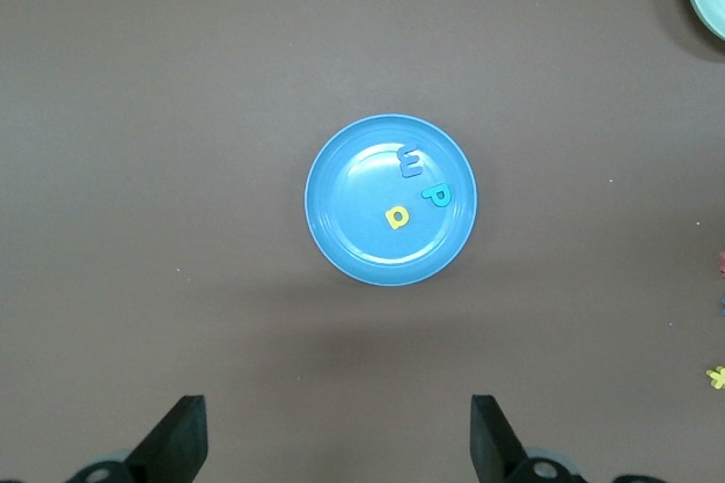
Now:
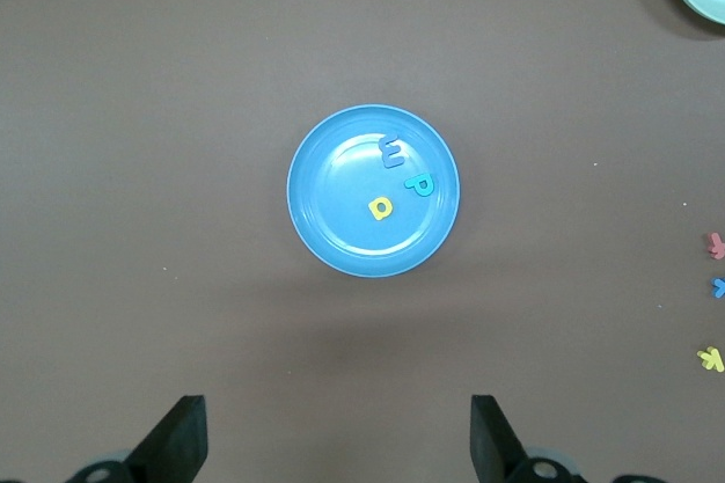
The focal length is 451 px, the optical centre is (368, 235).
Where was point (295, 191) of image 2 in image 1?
[313, 198]
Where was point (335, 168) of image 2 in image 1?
[353, 176]
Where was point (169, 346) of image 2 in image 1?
[179, 349]
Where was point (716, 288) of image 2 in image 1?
out of view
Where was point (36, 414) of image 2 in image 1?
[42, 412]
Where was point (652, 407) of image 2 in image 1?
[660, 424]
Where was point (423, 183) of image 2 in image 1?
[440, 194]
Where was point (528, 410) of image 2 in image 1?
[537, 424]
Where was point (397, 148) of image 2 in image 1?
[416, 158]
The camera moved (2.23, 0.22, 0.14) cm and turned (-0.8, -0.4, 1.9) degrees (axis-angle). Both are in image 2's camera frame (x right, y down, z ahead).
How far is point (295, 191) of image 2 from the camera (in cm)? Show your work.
Same point in image 1: (313, 198)
Lens distortion: small
Corrected for the turn = (313, 198) rotated by (0.8, 0.4, -1.9) degrees = (315, 193)
Shift in x = 315 - 295 = 20 px
Pixels from centre = 315 - 368 = -53 px
Depth = (focal length * move right - pixels from centre * move ahead) / shift = (451 * 2.23 - (-53) * 0.14) / 20 = (1005.73 - (-7.42)) / 20 = 1013.15 / 20 = 50.7 cm
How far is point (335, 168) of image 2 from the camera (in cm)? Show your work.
Same point in image 1: (353, 176)
Lens distortion: small
Corrected for the turn = (353, 176) rotated by (0.8, 0.4, -1.9) degrees = (354, 170)
Shift in x = 354 - 335 = 19 px
Pixels from centre = 354 - 368 = -14 px
Depth = (focal length * move right - pixels from centre * move ahead) / shift = (451 * 2.23 - (-14) * 0.14) / 19 = (1005.73 - (-1.96)) / 19 = 1007.69 / 19 = 53.0 cm
